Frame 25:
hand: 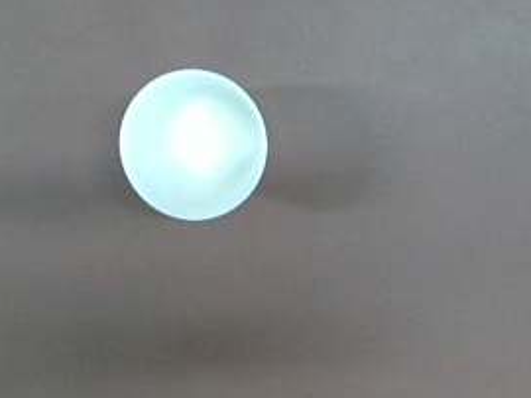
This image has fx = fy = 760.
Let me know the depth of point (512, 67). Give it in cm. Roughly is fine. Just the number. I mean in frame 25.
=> 45
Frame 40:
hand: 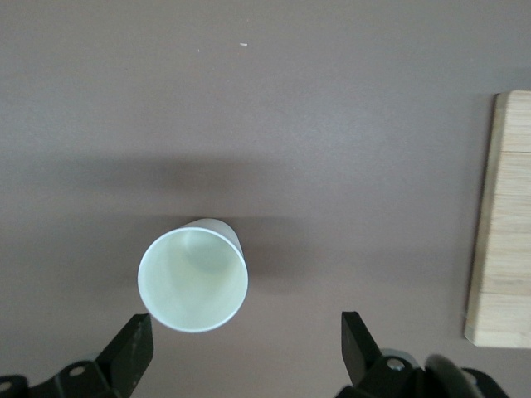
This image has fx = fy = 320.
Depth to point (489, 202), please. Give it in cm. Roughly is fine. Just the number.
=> 29
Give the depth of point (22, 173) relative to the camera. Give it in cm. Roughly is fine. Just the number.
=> 29
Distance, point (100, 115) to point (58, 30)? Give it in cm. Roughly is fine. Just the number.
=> 8
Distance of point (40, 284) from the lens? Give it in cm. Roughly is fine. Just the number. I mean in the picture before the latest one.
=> 50
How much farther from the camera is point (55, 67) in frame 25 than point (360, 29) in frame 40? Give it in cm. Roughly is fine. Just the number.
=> 21
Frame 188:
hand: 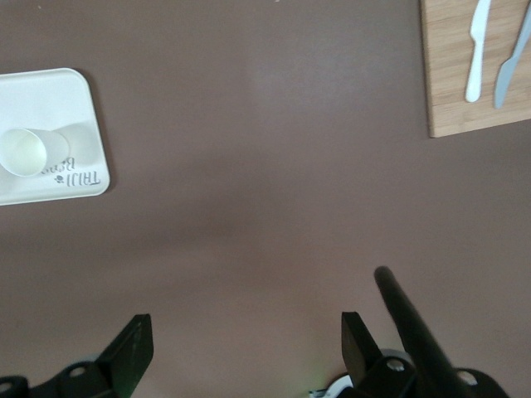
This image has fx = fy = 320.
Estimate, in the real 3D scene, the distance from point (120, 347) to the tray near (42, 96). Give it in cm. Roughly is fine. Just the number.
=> 59
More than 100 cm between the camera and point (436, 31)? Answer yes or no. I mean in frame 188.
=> No
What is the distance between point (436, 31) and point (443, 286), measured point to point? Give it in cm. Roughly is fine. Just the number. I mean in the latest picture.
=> 47
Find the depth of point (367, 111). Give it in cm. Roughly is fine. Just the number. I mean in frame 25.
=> 47
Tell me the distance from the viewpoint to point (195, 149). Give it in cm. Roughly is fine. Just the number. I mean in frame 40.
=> 29
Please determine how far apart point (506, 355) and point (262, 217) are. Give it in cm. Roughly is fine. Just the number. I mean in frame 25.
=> 18
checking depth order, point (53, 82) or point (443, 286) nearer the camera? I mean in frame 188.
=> point (53, 82)
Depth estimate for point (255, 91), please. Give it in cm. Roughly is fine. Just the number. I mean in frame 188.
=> 55
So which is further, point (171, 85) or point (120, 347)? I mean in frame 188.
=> point (171, 85)
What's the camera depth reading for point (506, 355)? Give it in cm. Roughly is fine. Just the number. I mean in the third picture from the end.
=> 47
